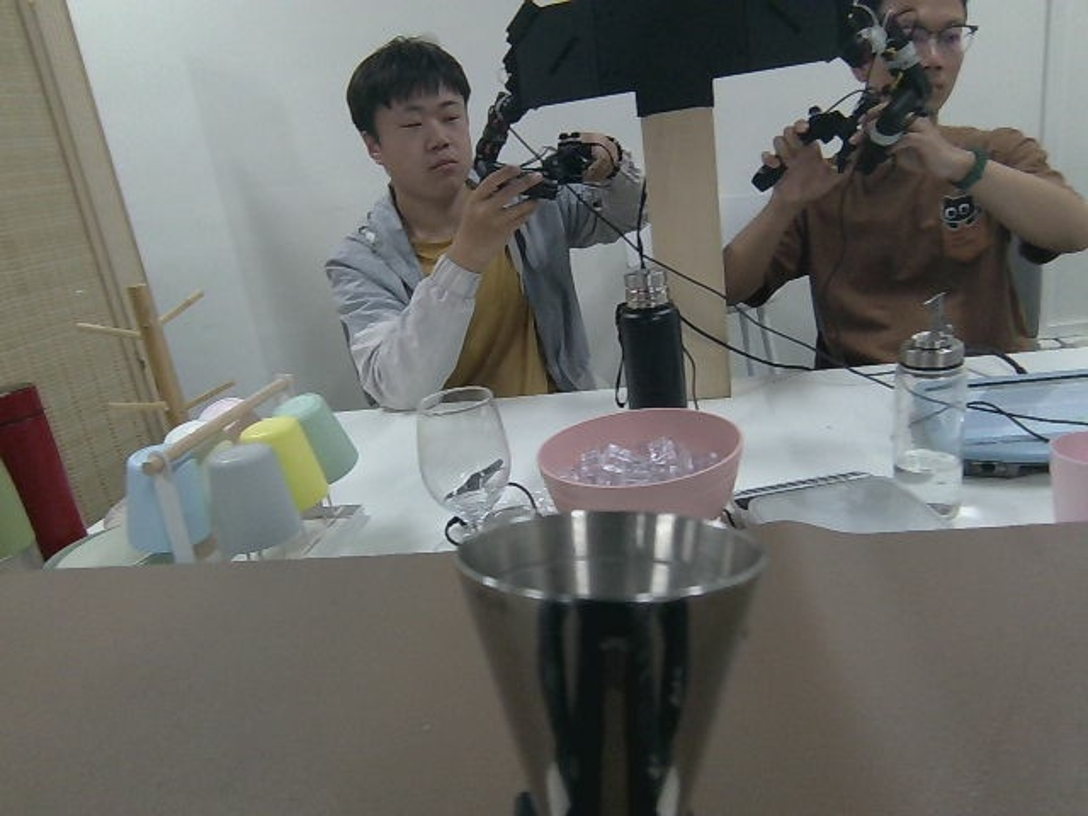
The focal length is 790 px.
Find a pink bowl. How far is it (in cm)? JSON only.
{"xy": [701, 493], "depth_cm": 67.8}
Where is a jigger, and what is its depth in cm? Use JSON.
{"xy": [609, 612], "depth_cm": 14.4}
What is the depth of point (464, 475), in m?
0.631
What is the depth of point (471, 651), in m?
0.469
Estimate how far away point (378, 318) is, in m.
1.342
